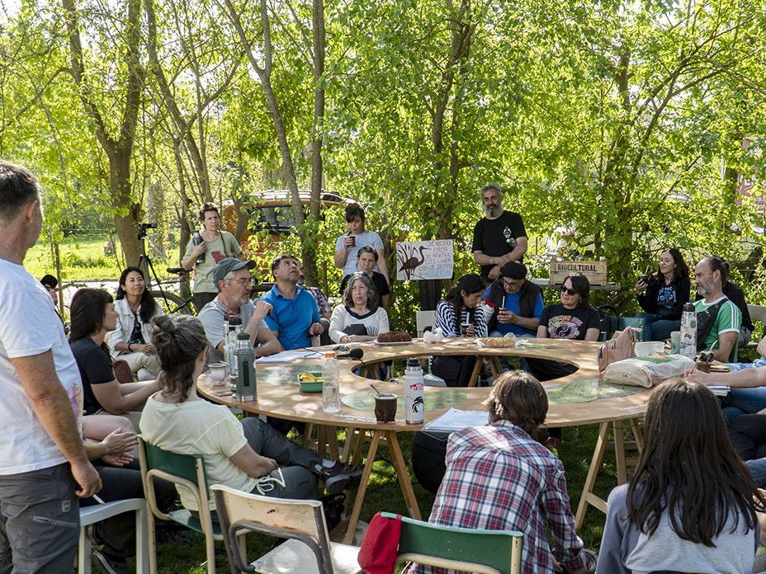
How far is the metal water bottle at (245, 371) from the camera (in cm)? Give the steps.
Edges: (244, 332), (246, 401)
Actual span ≈ 36.8 cm
Span in pixels = √((246 - 244)² + (401 - 332)²) = 69 px
Focal length ≈ 800 px
Depth = focal length × actual span / span in pixels = 800 × 36.8 / 69 = 426.7 cm
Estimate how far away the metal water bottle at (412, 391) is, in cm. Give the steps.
Edges: (413, 357), (415, 424)
Actual span ≈ 30.7 cm
Span in pixels = √((415 - 413)² + (424 - 357)²) = 67 px
Depth = focal length × actual span / span in pixels = 800 × 30.7 / 67 = 366.6 cm
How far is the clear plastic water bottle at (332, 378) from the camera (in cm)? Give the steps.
Edges: (330, 350), (331, 413)
Actual span ≈ 31.8 cm
Span in pixels = √((331 - 330)² + (413 - 350)²) = 63 px
Depth = focal length × actual span / span in pixels = 800 × 31.8 / 63 = 403.8 cm
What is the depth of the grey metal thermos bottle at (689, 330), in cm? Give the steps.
Edges: (689, 302), (688, 357)
Actual span ≈ 35.7 cm
Span in pixels = √((689 - 688)² + (357 - 302)²) = 55 px
Depth = focal length × actual span / span in pixels = 800 × 35.7 / 55 = 519.3 cm
